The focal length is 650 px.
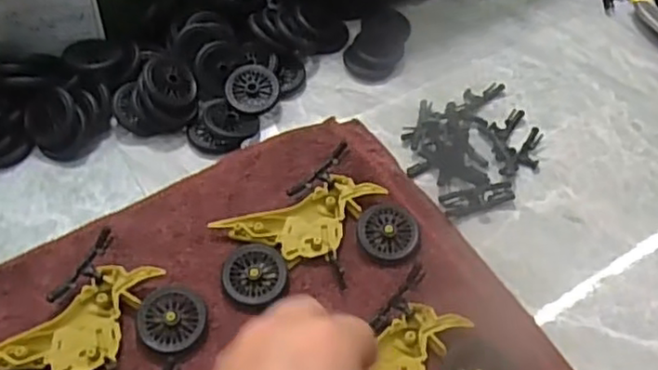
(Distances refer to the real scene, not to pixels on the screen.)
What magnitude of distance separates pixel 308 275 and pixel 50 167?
187mm

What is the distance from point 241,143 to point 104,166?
91 millimetres

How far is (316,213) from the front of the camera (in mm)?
403

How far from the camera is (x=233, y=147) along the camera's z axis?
1.447 ft

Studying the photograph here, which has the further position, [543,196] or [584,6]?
[584,6]

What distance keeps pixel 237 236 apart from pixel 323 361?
0.563 ft

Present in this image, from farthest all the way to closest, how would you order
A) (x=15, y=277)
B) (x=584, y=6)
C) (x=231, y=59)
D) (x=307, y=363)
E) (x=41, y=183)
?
1. (x=584, y=6)
2. (x=231, y=59)
3. (x=41, y=183)
4. (x=15, y=277)
5. (x=307, y=363)

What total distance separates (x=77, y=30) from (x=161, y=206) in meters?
0.144

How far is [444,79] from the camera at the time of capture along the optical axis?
49.2cm

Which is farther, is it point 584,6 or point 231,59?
point 584,6

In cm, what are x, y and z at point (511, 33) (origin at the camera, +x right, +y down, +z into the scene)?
(14.6, -12.1, 52.5)

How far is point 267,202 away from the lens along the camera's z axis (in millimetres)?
416

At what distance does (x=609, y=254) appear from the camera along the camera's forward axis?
41.2 cm

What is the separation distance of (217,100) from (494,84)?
8.04 inches

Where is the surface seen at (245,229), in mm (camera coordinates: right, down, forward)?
(-50, 27, 395)

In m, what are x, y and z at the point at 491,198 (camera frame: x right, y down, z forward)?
(0.105, 0.009, 0.425)

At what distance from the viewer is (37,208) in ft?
1.350

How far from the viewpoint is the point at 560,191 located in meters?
0.438

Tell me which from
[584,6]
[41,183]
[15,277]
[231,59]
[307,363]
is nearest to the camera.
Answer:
[307,363]

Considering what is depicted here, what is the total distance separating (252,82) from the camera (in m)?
0.457

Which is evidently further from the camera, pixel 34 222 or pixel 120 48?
pixel 120 48

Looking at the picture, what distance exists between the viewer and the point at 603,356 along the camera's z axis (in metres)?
0.374

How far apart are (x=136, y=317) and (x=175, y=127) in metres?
0.136
